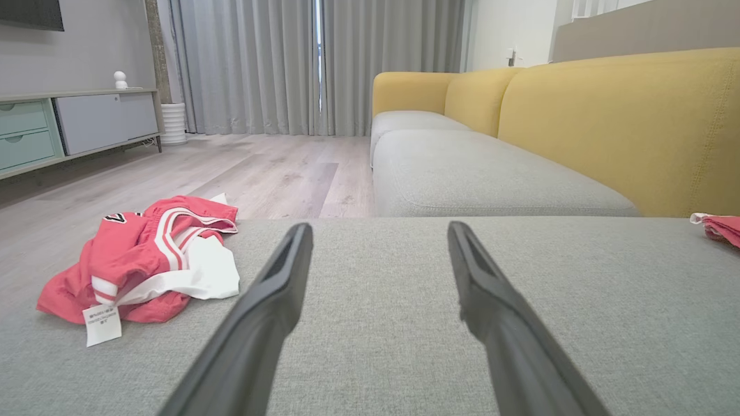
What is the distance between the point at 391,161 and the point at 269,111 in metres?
3.00

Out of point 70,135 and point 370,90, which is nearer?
point 70,135

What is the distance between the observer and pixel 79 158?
2470mm

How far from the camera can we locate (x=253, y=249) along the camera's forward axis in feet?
1.38

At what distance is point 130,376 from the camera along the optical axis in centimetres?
24.1

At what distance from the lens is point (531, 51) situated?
1.99m

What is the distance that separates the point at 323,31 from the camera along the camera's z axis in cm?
346.1

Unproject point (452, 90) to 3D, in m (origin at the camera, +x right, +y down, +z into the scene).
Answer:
(0.637, -0.906, 2.592)

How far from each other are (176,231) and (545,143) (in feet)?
4.10

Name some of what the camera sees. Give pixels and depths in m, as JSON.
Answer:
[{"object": "low cabinet", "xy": [36, 129], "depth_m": 1.676}]

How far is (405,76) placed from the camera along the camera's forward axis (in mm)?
2840

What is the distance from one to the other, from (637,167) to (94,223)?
75.73 inches

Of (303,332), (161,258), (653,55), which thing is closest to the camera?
(303,332)

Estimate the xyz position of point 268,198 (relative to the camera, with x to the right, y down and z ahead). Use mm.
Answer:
(-517, -51, 1761)

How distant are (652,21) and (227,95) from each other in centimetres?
361.5

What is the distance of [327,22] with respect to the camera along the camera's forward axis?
343.0 centimetres

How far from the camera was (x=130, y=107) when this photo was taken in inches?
92.84

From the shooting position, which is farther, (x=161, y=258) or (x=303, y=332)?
(x=161, y=258)
